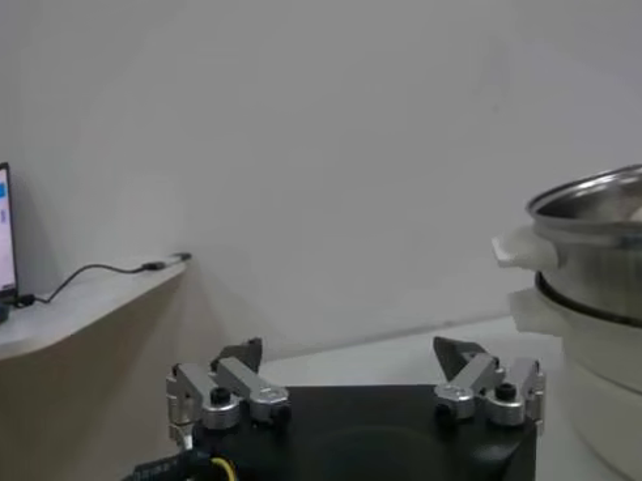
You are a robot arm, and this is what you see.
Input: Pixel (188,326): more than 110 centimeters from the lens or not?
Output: no
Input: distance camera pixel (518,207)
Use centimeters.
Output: ~66.1 centimeters
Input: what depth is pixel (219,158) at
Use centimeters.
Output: ~71.5 centimeters
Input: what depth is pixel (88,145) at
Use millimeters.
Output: ~743 millimeters
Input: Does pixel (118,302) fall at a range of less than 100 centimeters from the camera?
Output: yes
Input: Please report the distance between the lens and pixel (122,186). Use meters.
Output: ~0.748 meters
